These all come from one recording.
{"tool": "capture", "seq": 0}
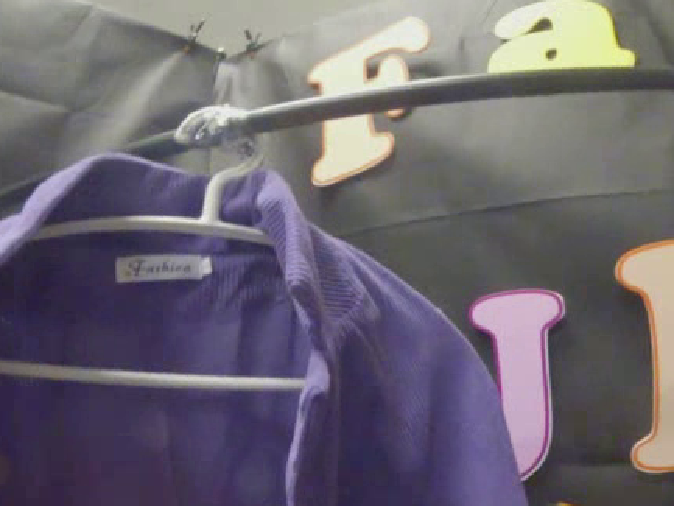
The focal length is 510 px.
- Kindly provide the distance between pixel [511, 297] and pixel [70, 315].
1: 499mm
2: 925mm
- 1: 499mm
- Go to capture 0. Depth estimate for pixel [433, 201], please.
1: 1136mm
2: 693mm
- 2: 693mm
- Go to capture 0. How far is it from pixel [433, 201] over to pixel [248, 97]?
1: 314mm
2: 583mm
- 2: 583mm
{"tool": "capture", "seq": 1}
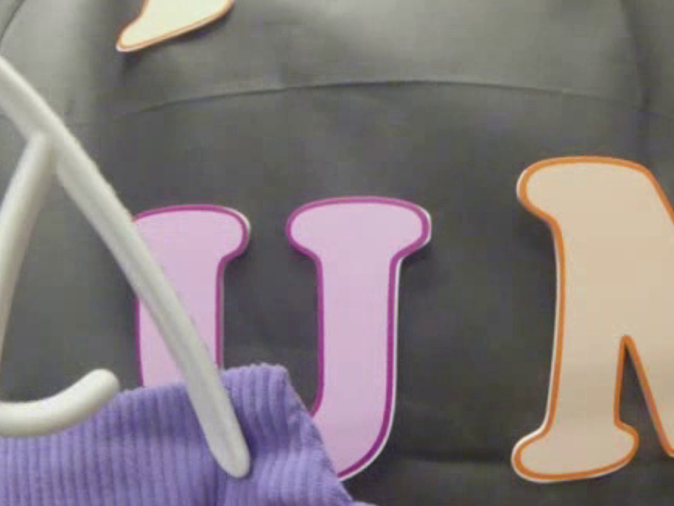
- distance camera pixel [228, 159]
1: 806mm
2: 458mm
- 2: 458mm
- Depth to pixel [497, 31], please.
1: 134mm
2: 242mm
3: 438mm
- 3: 438mm
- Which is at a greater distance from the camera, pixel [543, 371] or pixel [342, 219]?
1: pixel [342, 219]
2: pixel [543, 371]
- 1: pixel [342, 219]
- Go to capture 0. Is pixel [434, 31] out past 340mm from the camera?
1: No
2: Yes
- 2: Yes
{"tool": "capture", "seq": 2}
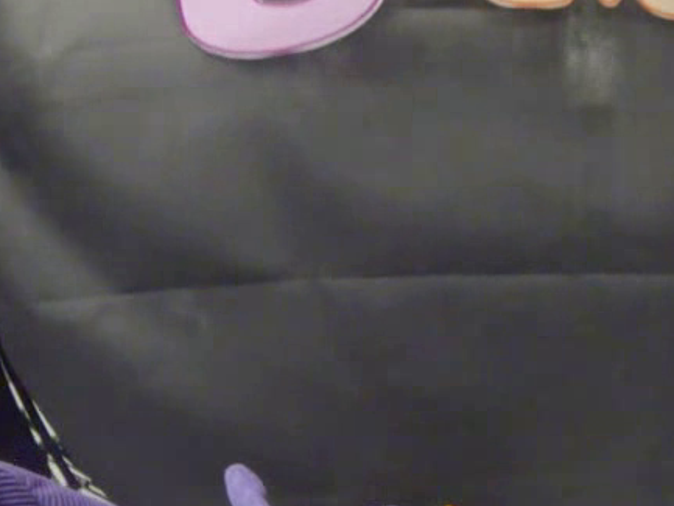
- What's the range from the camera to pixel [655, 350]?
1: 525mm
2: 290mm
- 1: 525mm
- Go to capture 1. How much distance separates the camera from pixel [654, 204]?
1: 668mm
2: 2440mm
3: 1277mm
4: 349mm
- 4: 349mm
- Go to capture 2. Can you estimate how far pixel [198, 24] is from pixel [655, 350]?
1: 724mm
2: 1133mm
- 1: 724mm
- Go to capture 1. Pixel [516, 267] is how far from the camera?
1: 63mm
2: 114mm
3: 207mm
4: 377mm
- 4: 377mm
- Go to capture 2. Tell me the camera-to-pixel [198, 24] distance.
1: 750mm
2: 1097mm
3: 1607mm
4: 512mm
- 4: 512mm
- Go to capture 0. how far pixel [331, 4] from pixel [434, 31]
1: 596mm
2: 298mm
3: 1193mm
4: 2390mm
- 1: 596mm
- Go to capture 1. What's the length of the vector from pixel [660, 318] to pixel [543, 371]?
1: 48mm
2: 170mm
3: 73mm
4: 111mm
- 4: 111mm
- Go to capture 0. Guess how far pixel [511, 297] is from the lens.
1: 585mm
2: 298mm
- 1: 585mm
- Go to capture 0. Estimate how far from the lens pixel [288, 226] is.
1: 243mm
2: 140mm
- 1: 243mm
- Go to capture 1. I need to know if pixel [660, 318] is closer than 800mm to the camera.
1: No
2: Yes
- 2: Yes
